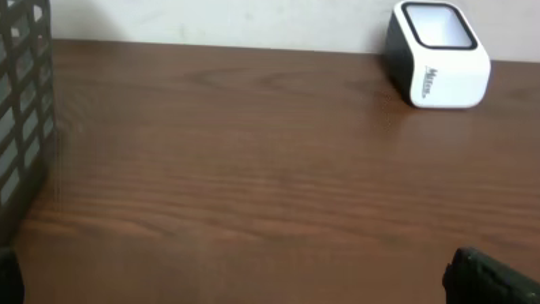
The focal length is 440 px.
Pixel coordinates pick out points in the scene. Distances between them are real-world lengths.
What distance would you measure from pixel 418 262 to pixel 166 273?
0.175m

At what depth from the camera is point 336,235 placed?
1.106 ft

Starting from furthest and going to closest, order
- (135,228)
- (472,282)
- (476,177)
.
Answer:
(476,177) > (135,228) > (472,282)

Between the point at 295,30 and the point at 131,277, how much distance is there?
0.412 meters

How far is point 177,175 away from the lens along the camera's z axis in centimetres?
37.2

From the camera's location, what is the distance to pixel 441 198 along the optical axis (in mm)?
385

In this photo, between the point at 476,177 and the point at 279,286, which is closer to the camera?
the point at 279,286

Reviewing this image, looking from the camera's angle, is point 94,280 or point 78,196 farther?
point 78,196

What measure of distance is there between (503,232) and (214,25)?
40.7cm

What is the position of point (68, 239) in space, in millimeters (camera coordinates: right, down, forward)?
(-142, 61, 304)

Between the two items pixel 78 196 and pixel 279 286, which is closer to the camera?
pixel 279 286

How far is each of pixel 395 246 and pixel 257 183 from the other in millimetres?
116

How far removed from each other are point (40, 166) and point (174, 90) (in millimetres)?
185

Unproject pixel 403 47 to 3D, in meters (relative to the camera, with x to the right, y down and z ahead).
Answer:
(0.150, -0.120, 0.509)

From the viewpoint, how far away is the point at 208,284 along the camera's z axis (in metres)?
0.290

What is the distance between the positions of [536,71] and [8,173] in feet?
2.113

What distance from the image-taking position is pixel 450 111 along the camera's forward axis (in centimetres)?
50.8

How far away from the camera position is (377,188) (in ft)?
1.265

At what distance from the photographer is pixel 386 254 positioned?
0.329m

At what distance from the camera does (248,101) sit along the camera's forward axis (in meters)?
0.479

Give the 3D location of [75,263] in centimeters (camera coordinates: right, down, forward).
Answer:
(-13.0, 7.4, 28.9)

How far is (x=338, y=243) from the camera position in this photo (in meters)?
0.331

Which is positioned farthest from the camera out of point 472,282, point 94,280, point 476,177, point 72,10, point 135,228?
point 72,10
